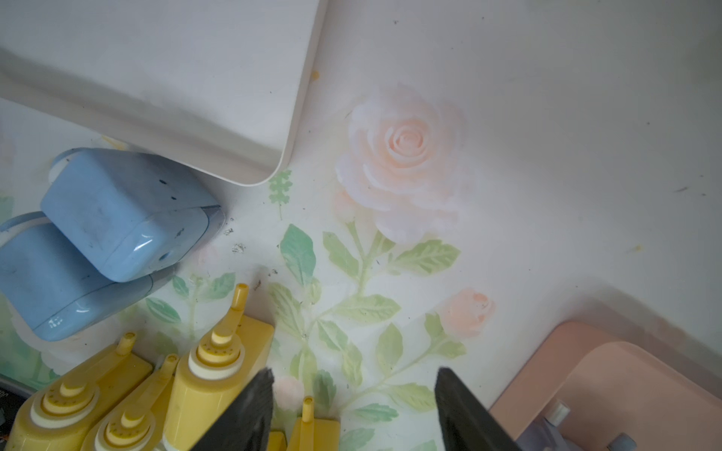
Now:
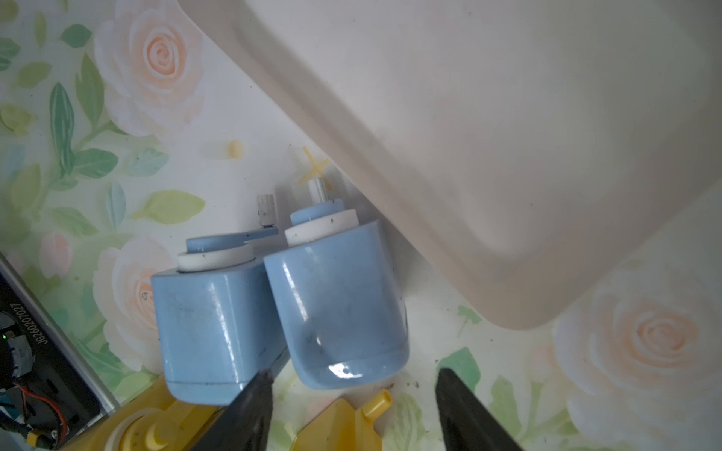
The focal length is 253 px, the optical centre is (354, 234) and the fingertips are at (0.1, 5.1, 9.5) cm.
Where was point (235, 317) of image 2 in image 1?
[43, 259]
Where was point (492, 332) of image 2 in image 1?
[301, 202]
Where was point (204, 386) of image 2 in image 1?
[53, 318]
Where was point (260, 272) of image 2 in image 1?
[48, 223]
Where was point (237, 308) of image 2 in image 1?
[43, 253]
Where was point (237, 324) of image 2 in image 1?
[48, 263]
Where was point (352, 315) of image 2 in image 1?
[104, 212]
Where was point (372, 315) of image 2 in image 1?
[116, 207]
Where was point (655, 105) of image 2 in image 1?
out of view
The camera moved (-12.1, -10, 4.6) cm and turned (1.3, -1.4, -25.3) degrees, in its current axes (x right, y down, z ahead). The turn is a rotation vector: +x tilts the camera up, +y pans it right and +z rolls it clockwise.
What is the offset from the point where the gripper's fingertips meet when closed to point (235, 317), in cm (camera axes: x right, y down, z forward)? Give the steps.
Same point in image 1: (43, 259)
Lens distortion: small
Corrected for the turn = (43, 259) rotated by (-1.3, 1.4, 25.3) degrees = (76, 134)
Disparity in y = 134 − 317 = -183 px
Pixels from centre = 134 − 234 = -100 px
Depth = (focal length × move down − pixels from centre × move ahead) ÷ disparity = (253 × (-10) − (-100) × 4.6) ÷ (-183) = (-2530 − (-460)) ÷ (-183) = -2070 ÷ (-183) = 11.3 cm
Right of the camera ≈ -5.3 cm
Down from the camera ≈ 3.5 cm
From the fingertips = (right, down, depth) − fingertips = (-5.3, 3.5, 11.3) − (0.1, 5.1, 9.5) = (-5.4, -1.6, 1.8) cm
If I closed now, would that point be between the fingertips? no
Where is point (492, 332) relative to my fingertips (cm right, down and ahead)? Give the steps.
Same point in image 1: (301, 202)
Lens distortion: small
Corrected for the turn = (301, 202) rotated by (-1.3, 1.4, 25.3) degrees = (325, 190)
Disparity in x = 325 − 492 = -167 px
Pixels from centre = 325 − 354 = -29 px
Depth = (focal length × move right − pixels from centre × move ahead) ÷ disparity = (253 × (-12.1) − (-29) × 4.6) ÷ (-167) = (-3061.3 − (-133.4)) ÷ (-167) = -2927.9 ÷ (-167) = 17.5 cm
Right of the camera ≈ 9.6 cm
Down from the camera ≈ 6.3 cm
From the fingertips = (right, down, depth) − fingertips = (9.6, 6.3, 17.5) − (0.1, 5.1, 9.5) = (9.5, 1.2, 8.0) cm
If I closed now, would that point be between the fingertips? no
